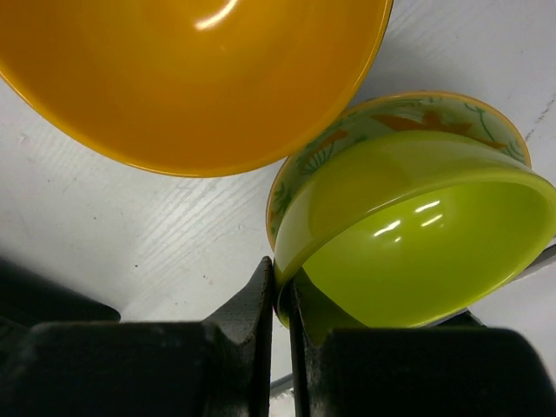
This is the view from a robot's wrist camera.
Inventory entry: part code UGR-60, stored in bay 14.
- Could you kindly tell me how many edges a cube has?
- A cube has 12 edges.
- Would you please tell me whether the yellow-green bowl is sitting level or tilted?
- The yellow-green bowl is tilted.
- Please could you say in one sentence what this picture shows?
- It shows a dark gripper at the rim of a yellow-green bowl, with a patterned bowl and an orange bowl nearby on a pale surface.
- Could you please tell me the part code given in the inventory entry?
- The part code is UGR-60.
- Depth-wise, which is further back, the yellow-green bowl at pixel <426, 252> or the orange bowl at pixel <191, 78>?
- the yellow-green bowl
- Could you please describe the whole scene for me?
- Three bowls are seen from above on a pale surface: a plain orange one, a yellow-green one, and one with a floral pattern partly hidden behind the yellow-green one. The dark jaws of a gripper reach in from the bottom and meet the rim of the yellow-green bowl.
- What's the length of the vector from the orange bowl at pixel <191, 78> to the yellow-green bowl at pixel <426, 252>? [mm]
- ~139 millimetres
